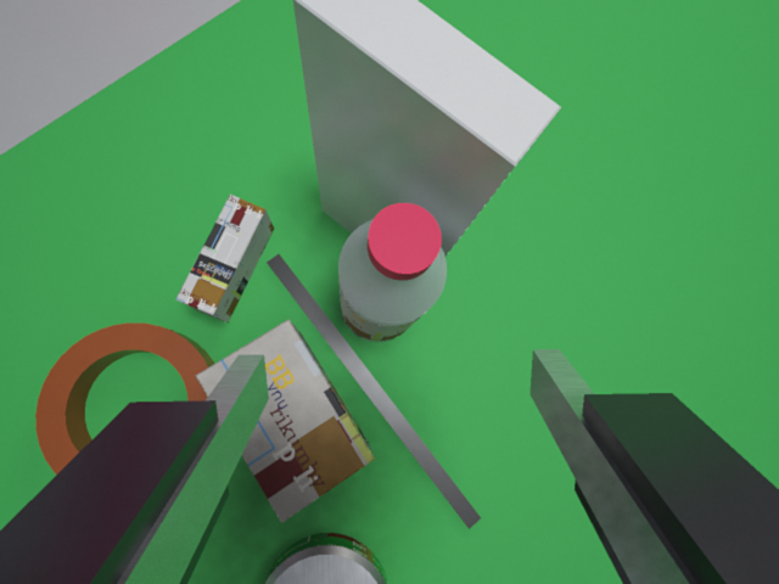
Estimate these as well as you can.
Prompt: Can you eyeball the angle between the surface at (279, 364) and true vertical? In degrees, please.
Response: 90

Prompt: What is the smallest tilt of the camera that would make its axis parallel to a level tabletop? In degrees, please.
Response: 78

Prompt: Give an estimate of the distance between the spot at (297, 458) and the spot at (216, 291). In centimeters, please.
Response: 12.1

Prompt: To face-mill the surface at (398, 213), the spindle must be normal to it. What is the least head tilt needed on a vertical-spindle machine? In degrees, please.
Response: 0

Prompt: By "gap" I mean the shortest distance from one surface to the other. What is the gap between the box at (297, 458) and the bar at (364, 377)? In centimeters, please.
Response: 1.1

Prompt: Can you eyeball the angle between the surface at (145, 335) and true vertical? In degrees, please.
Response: 90

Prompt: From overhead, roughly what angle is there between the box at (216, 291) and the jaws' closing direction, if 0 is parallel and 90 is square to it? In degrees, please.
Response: 67

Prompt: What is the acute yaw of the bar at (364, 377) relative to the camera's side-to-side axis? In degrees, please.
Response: 52

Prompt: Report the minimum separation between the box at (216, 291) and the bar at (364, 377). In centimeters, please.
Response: 0.6

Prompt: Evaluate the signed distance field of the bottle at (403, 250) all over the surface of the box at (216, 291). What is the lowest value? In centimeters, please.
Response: 6.7

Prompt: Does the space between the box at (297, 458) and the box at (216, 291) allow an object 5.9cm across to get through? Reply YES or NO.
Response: NO

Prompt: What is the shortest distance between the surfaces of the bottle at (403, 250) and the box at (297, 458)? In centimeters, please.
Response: 3.1

